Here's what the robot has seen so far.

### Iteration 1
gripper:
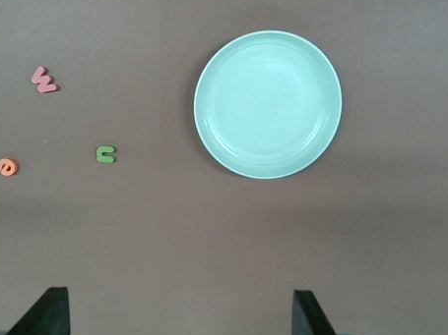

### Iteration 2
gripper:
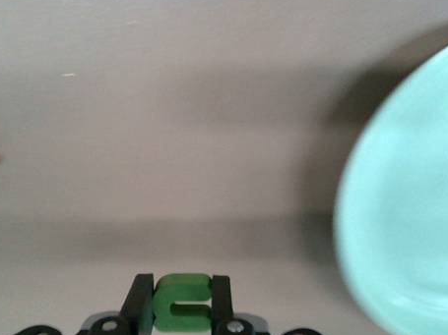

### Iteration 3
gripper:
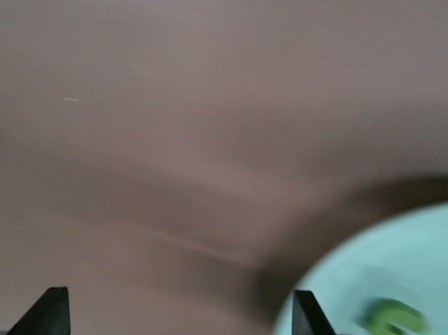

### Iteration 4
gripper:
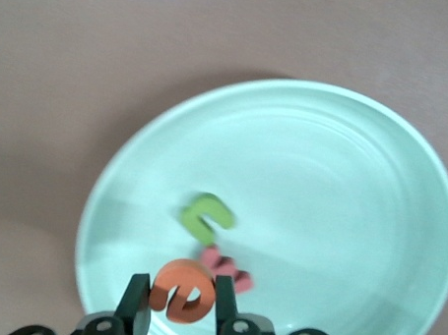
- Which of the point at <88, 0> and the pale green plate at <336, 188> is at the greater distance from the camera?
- the pale green plate at <336, 188>
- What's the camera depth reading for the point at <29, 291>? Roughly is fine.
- 9 in
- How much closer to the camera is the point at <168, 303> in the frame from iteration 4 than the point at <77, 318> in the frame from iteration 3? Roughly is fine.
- 4 in
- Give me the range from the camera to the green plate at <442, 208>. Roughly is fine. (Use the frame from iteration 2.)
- 9 in
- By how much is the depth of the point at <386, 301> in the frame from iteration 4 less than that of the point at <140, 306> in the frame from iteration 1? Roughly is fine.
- 15 in
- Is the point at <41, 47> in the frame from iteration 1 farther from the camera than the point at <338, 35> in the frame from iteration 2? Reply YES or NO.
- YES
